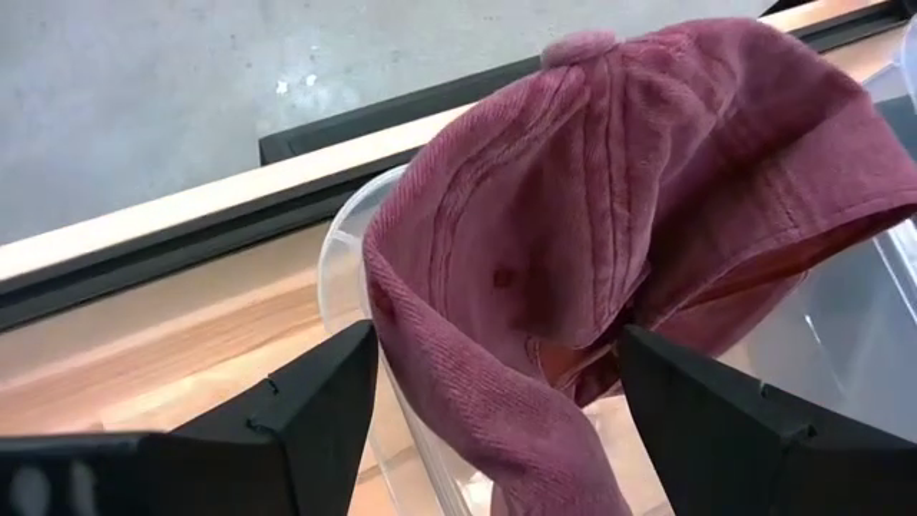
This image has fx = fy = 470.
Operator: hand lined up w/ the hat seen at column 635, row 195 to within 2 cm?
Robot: nope
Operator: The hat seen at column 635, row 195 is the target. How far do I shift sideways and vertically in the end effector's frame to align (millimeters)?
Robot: 37 mm right, then 29 mm up.
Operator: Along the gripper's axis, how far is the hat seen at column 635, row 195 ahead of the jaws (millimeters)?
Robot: Approximately 29 mm.
